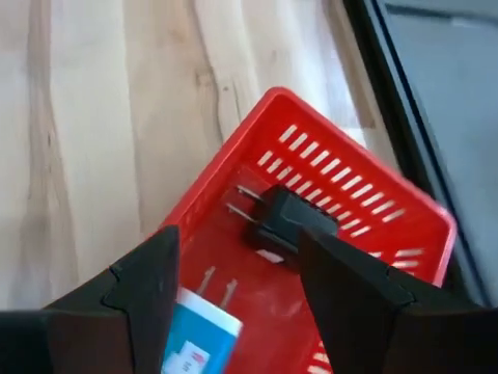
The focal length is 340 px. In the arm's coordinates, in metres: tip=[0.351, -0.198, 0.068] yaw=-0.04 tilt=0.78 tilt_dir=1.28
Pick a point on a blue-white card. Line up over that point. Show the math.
Blue-white card: at (199, 332)
Spot straight below the gripper: (196, 277)
Error right in the image ~ -0.004 m
Error up in the image ~ -0.027 m
Image right, in the arm's axes = (cos(yaw), sin(yaw)) = (cos(-0.04), sin(-0.04)) = (0.999, -0.040)
Image up, in the arm's axes = (-sin(yaw), cos(yaw)) = (0.040, 0.999)
Move = error right * image right + error up * image up = -0.004 * (0.999, -0.040) + (-0.027) * (0.040, 0.999) = (-0.005, -0.027) m
Goal = tip + move = (0.351, -0.198) + (-0.005, -0.027) = (0.346, -0.225) m
Length of the move = sqrt((-0.005)**2 + (-0.027)**2) = 0.027 m
Lined up before the move (within 0.02 m)? 0.027 >= 0.02, so no
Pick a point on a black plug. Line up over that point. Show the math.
Black plug: at (282, 212)
Spot straight below the gripper: (196, 277)
Error right in the image ~ 0.043 m
Error up in the image ~ 0.033 m
Image right, in the arm's axes = (cos(yaw), sin(yaw)) = (cos(-0.04), sin(-0.04)) = (0.999, -0.040)
Image up, in the arm's axes = (-sin(yaw), cos(yaw)) = (0.040, 0.999)
Move = error right * image right + error up * image up = 0.043 * (0.999, -0.040) + 0.033 * (0.040, 0.999) = (0.044, 0.031) m
Goal = tip + move = (0.351, -0.198) + (0.044, 0.031) = (0.395, -0.167) m
Length of the move = sqrt(0.044**2 + 0.031**2) = 0.054 m
Lined up before the move (within 0.02 m)? 0.054 >= 0.02, so no
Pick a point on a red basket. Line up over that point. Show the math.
Red basket: at (329, 197)
Spot straight below the gripper: (196, 277)
Error right in the image ~ 0.071 m
Error up in the image ~ 0.043 m
Image right, in the arm's axes = (cos(yaw), sin(yaw)) = (cos(-0.04), sin(-0.04)) = (0.999, -0.040)
Image up, in the arm's axes = (-sin(yaw), cos(yaw)) = (0.040, 0.999)
Move = error right * image right + error up * image up = 0.071 * (0.999, -0.040) + 0.043 * (0.040, 0.999) = (0.073, 0.040) m
Goal = tip + move = (0.351, -0.198) + (0.073, 0.040) = (0.424, -0.158) m
Length of the move = sqrt(0.073**2 + 0.040**2) = 0.083 m
Lined up before the move (within 0.02 m)? 0.083 >= 0.02, so no
